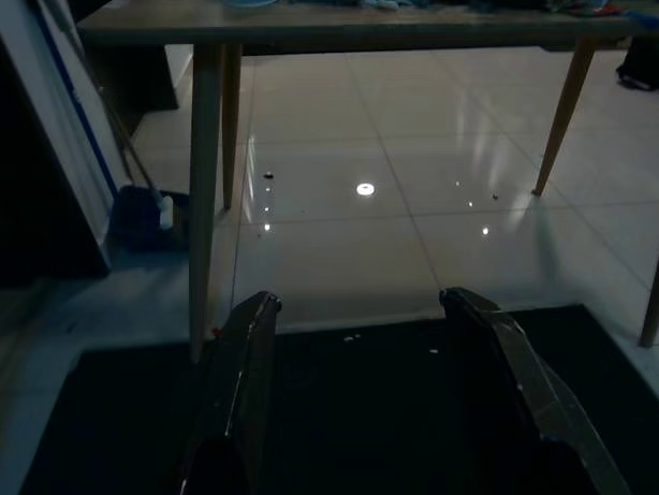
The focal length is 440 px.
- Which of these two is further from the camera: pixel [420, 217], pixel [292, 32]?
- pixel [420, 217]
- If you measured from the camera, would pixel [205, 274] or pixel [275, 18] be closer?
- pixel [275, 18]
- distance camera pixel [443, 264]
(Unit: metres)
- 1.278 meters
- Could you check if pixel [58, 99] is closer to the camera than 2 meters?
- yes
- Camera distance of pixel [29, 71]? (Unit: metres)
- 0.936 meters
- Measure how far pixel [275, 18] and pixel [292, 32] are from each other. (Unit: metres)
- 0.045 meters
